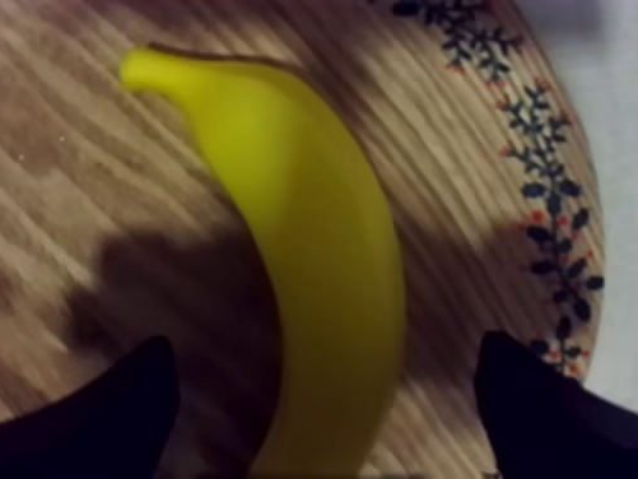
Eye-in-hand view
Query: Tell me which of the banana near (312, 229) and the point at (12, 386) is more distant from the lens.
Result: The point at (12, 386) is the more distant one.
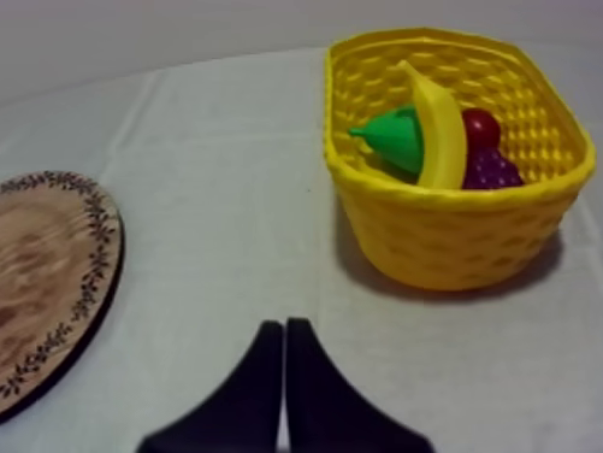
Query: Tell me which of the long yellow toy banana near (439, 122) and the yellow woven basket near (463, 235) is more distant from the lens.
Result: The long yellow toy banana is the more distant one.
